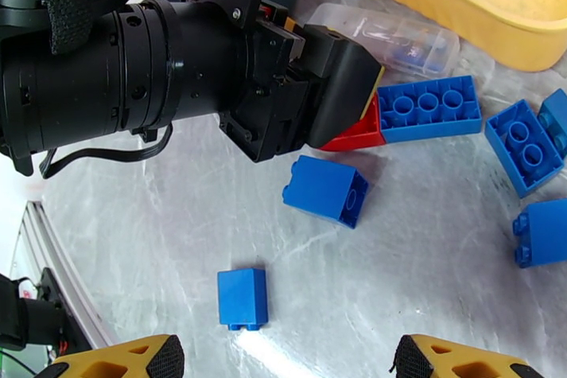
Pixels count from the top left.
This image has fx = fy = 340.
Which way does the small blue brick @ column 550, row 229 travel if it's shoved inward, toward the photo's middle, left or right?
Left
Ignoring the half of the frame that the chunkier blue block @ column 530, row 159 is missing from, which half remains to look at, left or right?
Right
